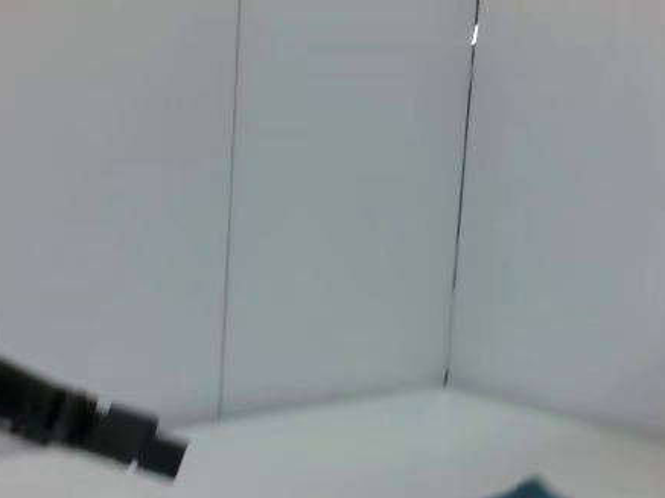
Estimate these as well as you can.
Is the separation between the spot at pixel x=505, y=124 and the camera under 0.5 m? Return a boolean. False
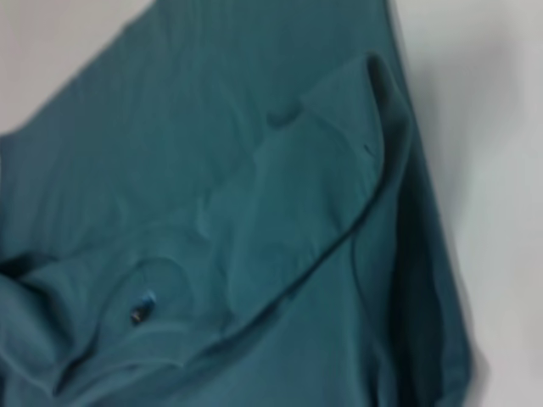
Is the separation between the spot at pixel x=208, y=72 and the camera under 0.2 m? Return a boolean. False
